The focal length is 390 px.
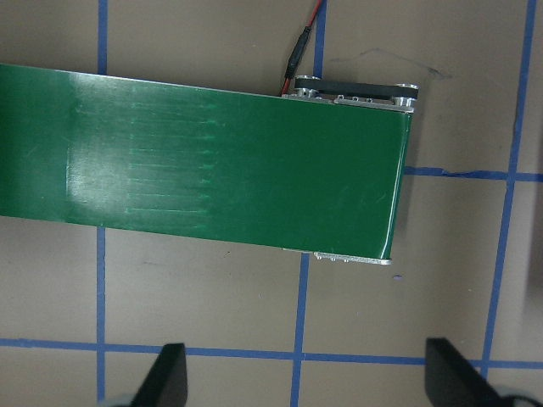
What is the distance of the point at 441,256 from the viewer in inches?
18.86

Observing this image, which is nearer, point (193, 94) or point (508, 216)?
point (193, 94)

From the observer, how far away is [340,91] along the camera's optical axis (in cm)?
39.5

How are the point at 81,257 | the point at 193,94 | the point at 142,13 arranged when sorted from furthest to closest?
the point at 81,257 > the point at 142,13 > the point at 193,94

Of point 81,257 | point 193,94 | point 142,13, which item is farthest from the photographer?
point 81,257

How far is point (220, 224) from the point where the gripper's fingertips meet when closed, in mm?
256

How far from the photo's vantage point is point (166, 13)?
433 millimetres

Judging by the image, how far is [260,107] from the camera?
1.262 ft

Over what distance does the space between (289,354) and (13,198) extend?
357 mm

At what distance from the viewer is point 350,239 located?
0.406 m

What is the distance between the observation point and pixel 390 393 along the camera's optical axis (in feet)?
1.652

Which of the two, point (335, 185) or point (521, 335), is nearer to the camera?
point (335, 185)

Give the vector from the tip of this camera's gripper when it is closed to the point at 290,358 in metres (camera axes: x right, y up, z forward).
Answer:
(0.007, -0.138, 0.334)

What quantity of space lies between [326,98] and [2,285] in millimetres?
441

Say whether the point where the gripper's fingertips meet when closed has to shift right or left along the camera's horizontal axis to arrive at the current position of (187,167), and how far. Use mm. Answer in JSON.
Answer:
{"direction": "left", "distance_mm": 100}

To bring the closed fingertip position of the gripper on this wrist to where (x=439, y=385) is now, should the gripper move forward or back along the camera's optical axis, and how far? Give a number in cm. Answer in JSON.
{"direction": "back", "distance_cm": 2.7}

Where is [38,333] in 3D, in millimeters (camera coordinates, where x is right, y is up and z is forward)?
(-293, -164, 481)

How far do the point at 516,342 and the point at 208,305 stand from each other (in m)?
0.394

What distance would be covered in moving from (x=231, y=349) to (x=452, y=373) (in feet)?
1.335

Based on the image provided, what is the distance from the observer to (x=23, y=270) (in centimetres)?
46.9

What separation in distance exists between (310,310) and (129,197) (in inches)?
9.95

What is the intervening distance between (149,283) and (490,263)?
0.418 meters

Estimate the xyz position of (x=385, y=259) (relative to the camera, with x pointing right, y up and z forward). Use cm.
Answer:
(11.3, -6.1, 40.7)

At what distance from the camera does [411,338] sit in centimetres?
49.3

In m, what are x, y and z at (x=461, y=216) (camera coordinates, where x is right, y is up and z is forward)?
(0.222, -0.019, 0.472)

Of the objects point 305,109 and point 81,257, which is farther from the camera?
point 81,257

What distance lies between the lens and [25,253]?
466 millimetres
